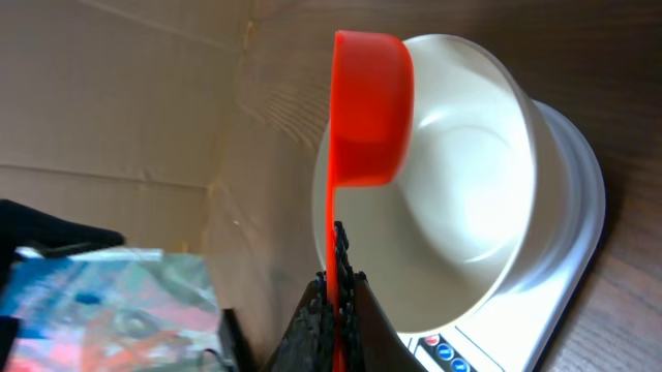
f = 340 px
Operator: Do you think the spot at (396, 287) or the spot at (239, 187) is closer to the camera?
Robot: In this photo, of the spot at (396, 287) and the spot at (239, 187), the one closer to the camera is the spot at (396, 287).
Operator: Depth to the spot at (265, 257), please. Measure in m.
Robot: The distance from the camera to the spot at (265, 257) is 0.587 metres.
Operator: Does the spot at (161, 55) appear deeper in the image than the spot at (433, 134)? Write 1 for yes and 0 for no.
Robot: 1
Operator: Can you measure the spot at (396, 287) to the spot at (396, 273) (m)?
Robot: The spot at (396, 287) and the spot at (396, 273) are 0.016 metres apart.
Operator: How far does the camera sit from the spot at (643, 39) (m)?
Robot: The distance from the camera to the spot at (643, 39) is 0.185 metres.
Operator: Find the depth of the spot at (396, 273). Measure in m.
Robot: The estimated depth of the spot at (396, 273) from the camera is 0.239 metres.
Operator: For the log: distance between the spot at (643, 39) and the spot at (161, 55) (m)?
Robot: In the real scene, the spot at (643, 39) and the spot at (161, 55) are separated by 0.863 metres, point to point.
